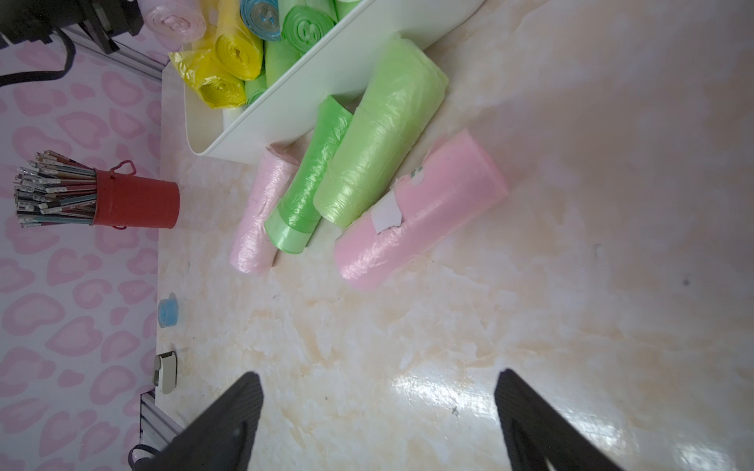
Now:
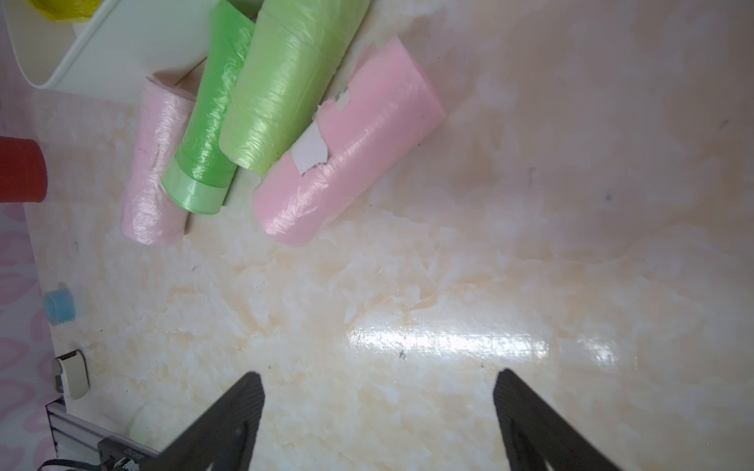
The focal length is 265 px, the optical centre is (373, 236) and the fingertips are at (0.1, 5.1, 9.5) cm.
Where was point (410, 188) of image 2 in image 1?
[471, 250]
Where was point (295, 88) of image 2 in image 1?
[377, 163]
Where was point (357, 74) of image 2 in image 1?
[430, 157]
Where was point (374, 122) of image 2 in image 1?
[442, 196]
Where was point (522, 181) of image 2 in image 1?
[586, 255]
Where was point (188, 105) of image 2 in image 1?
[292, 169]
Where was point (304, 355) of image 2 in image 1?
[359, 393]
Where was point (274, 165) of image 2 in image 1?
[354, 222]
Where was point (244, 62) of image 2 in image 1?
[340, 141]
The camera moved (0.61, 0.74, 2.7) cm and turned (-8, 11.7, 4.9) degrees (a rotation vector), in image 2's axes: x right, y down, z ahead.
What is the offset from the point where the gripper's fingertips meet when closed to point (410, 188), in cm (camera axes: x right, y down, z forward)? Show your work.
Same point in image 1: (471, 250)
Lens distortion: small, but non-square pixels can throw off triangulation
Depth ≈ 18.2 cm
Right of the camera ≈ 2.6 cm
Down from the camera ≈ -3.1 cm
From the fingertips = (right, down, depth) - fingertips = (2.6, -3.1, 18.2) - (0.1, 5.1, 9.5) = (2.5, -8.2, 8.7) cm
Between the fingers? no
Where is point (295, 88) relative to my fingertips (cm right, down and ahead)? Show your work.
Same point in image 1: (377, 163)
Lens distortion: small, but non-square pixels can throw off triangulation
Depth ≈ 16.5 cm
Right of the camera ≈ -4.9 cm
Down from the camera ≈ -8.6 cm
From the fingertips = (right, down, depth) - fingertips = (-4.9, -8.6, 16.5) - (0.1, 5.1, 9.5) = (-5.0, -13.7, 7.0) cm
Between the fingers? no
